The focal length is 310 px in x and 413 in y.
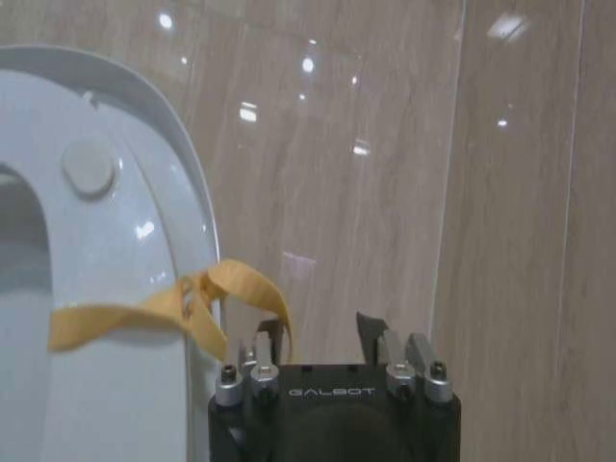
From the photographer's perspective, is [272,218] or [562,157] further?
[272,218]

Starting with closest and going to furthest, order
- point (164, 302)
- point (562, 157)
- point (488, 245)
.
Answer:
point (164, 302)
point (562, 157)
point (488, 245)

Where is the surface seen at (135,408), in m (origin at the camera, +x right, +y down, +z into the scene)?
(-0.097, 0.071, 0.168)

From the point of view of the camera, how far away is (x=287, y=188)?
1.481 feet

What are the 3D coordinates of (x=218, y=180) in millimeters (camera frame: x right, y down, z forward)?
(-135, -61, 449)

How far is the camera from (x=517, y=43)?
0.425 meters

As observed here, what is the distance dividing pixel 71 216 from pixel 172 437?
13.0 centimetres

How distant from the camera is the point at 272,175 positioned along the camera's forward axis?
0.454m

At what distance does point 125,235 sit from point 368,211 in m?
0.330

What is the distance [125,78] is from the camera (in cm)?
26.6

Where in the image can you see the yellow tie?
[144, 312]

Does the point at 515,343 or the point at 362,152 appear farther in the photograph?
the point at 362,152

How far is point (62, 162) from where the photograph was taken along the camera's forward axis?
0.210m

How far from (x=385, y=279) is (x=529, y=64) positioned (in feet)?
0.929

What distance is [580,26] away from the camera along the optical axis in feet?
1.070

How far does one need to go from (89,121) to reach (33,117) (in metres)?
0.037

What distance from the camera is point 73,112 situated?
0.764 ft

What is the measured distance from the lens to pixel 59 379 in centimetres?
17.0
